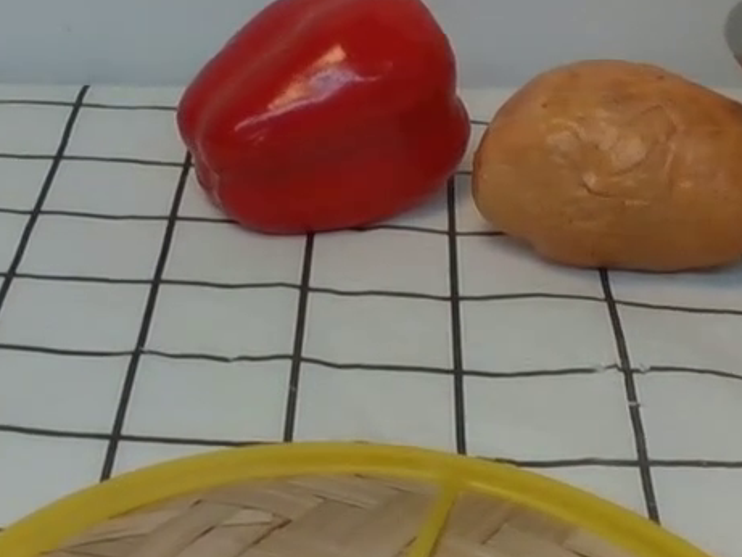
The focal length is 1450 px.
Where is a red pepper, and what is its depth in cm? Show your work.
Position in the image: (321, 102)
Edges: (195, 160), (454, 61)
Span in pixels = √((454 − 195)² + (160 − 61)²) = 277 px
Actual span ≈ 8.8 cm
Distance = focal length × actual span / span in pixels = 1450 × 8.8 / 277 = 46.1 cm
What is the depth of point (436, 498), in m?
0.36
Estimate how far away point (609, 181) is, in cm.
43.1
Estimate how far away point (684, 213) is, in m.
0.43
